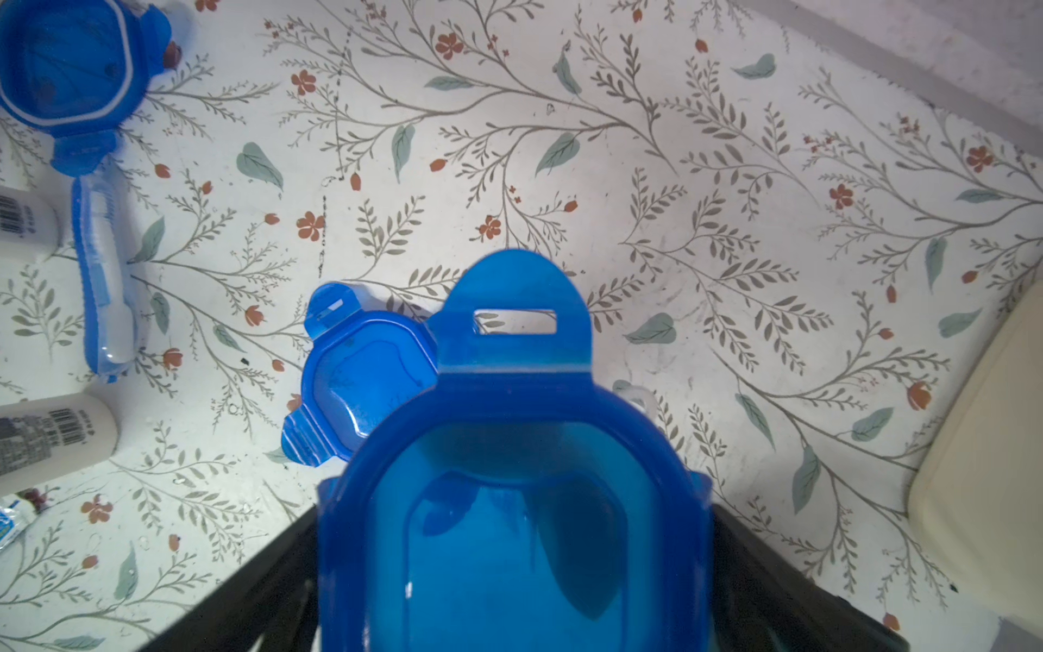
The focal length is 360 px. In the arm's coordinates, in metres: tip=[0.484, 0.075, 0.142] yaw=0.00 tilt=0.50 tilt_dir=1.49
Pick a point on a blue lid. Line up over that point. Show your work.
Blue lid: at (103, 66)
Where the gripper would land: (509, 415)
Error right in the image ~ -0.244 m
Error up in the image ~ 0.192 m
Image right, in the arm's axes = (cos(yaw), sin(yaw)) = (cos(0.00), sin(0.00)) = (1.000, 0.000)
Image up, in the arm's axes = (-sin(yaw), cos(yaw)) = (0.000, 1.000)
Move = error right * image right + error up * image up = -0.244 * (1.000, 0.000) + 0.192 * (0.000, 1.000) = (-0.244, 0.192) m
New position = tip + move = (0.484, 0.075) + (-0.244, 0.192) = (0.240, 0.267) m
Distance to move = sqrt((-0.244)**2 + 0.192**2) = 0.310 m
Lined up to begin with (within 0.02 m)? 0.310 >= 0.02, so no
